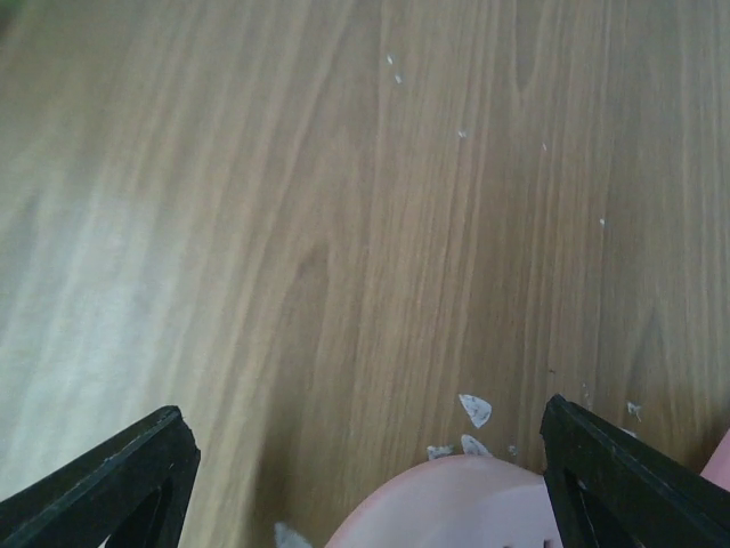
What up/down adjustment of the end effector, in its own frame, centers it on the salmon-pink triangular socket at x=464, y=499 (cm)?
The up/down offset of the salmon-pink triangular socket at x=464, y=499 from the tool axis, in gripper coordinates, is 3.7 centimeters down.

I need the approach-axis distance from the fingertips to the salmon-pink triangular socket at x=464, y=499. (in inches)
The gripper's remaining advance to be level with the salmon-pink triangular socket at x=464, y=499 is 0.4 inches.

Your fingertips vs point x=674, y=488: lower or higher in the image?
The fingertips are higher in the image.

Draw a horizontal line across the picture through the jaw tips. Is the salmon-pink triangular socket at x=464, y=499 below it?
Yes.

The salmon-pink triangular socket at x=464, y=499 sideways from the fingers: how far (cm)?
The lateral shift required before the jaws line up with the salmon-pink triangular socket at x=464, y=499 is 2.6 centimeters to the right.

